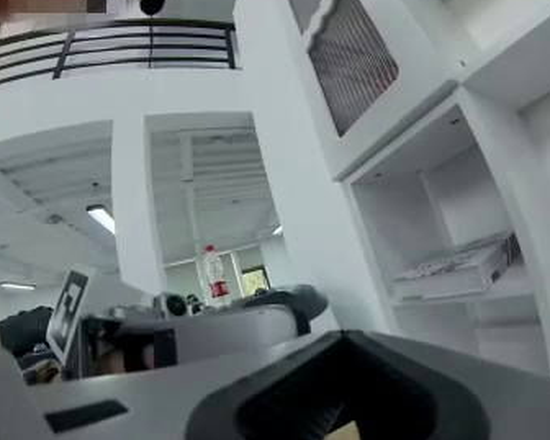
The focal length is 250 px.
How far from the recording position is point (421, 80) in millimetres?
231

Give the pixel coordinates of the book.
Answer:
(455, 265)

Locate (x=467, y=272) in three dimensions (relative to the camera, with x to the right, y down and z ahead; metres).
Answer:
(0.229, 0.071, 0.240)

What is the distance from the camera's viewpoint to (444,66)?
0.200 meters

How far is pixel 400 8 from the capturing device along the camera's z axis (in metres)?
0.227

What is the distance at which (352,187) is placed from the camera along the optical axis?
1.446 feet

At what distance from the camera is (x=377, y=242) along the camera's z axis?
1.397 feet

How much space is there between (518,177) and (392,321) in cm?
32.6

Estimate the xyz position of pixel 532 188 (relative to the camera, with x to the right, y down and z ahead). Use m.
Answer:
(0.307, -0.032, 0.193)

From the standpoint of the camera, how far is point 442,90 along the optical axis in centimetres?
21.2

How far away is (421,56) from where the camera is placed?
0.724 feet

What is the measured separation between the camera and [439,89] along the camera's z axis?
0.213m
